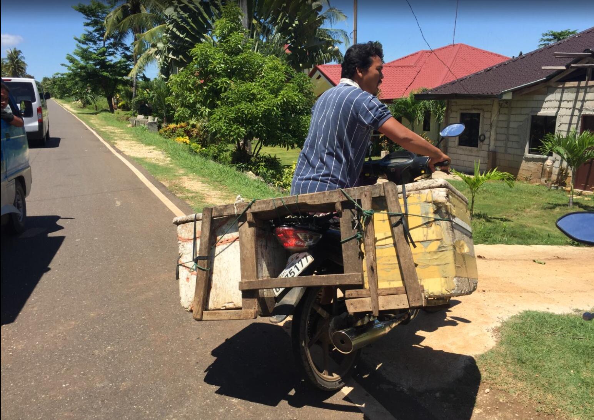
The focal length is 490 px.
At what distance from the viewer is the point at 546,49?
18297 mm

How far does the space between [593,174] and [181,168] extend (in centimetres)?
1156

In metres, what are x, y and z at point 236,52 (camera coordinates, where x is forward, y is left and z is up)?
(14.59, 1.80, 4.69)

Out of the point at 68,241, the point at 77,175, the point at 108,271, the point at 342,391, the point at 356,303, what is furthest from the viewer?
the point at 77,175

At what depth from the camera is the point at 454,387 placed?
3.68 m

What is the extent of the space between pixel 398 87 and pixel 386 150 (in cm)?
559

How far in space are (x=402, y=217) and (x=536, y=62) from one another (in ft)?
56.1

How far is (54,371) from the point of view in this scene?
374 centimetres

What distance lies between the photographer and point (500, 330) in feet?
14.7

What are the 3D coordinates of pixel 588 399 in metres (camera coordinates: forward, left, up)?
(3.43, -2.04, -1.33)

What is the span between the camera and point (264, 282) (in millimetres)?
3283

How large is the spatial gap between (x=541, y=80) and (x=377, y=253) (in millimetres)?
14343

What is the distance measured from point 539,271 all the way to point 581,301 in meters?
1.15

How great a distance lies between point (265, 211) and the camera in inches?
132

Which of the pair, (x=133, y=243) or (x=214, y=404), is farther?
(x=133, y=243)

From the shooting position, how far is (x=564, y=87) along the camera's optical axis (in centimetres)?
1460

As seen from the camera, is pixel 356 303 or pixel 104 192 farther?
pixel 104 192

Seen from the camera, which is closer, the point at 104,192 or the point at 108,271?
the point at 108,271

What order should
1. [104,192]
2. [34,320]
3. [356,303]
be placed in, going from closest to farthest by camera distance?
1. [356,303]
2. [34,320]
3. [104,192]

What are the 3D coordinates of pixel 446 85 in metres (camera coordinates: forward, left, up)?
(18.69, -5.69, 4.76)

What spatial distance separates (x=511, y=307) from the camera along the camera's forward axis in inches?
199

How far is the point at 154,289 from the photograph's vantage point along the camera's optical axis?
5309mm

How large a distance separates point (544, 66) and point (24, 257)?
53.0ft
